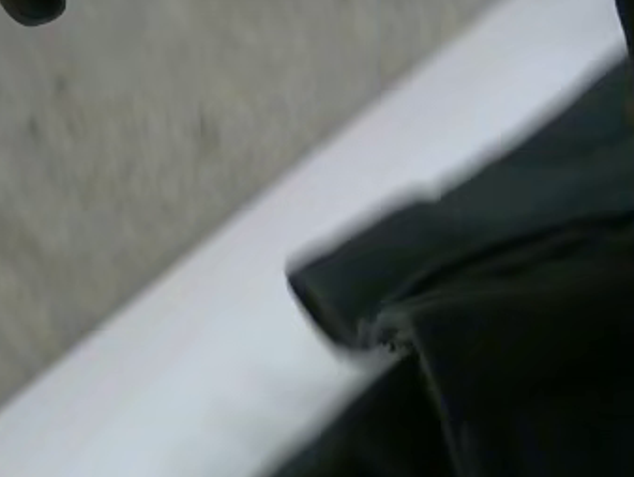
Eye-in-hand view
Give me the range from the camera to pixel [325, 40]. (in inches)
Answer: 26.6
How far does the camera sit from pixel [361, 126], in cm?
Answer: 66.1
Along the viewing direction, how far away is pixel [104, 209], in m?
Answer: 0.572
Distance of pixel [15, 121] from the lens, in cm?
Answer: 53.5
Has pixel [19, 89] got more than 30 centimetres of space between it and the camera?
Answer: Yes
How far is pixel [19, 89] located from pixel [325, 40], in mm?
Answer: 277
